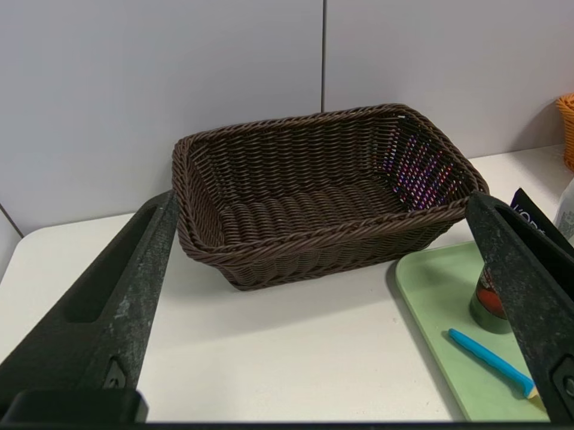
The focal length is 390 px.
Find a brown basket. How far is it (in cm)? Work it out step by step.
Position in the image: (321, 193)
Endpoints: (314, 114), (344, 270)
Size in pixels = √((344 - 314)² + (270 - 114)²) = 159 px
Real size ≈ 18.8 cm
Distance from the camera = focal length · real size / size in pixels = 390 · 18.8 / 159 = 46.1 cm
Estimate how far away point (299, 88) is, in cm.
44.5
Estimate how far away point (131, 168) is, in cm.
46.8
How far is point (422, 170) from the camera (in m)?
0.453
